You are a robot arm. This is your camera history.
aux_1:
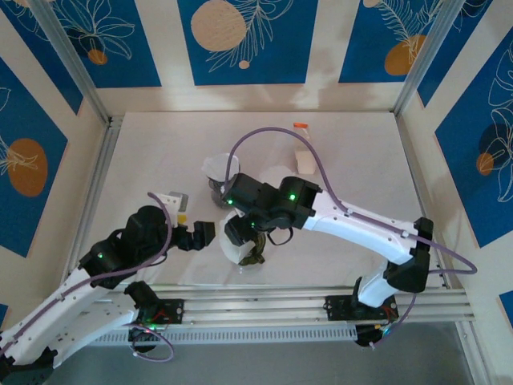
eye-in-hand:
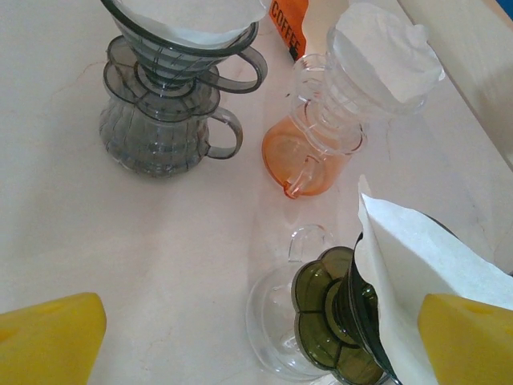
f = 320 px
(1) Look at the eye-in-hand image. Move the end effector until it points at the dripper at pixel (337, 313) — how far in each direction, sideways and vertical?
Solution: Adjust 2.1 inches to the right and 3.8 inches down.
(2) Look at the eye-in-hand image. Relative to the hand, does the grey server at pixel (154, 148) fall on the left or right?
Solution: It's left for the grey server at pixel (154, 148).
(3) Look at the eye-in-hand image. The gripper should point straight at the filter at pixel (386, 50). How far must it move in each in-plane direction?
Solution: 4.1 inches to the right and 2.6 inches up, then it's aligned.
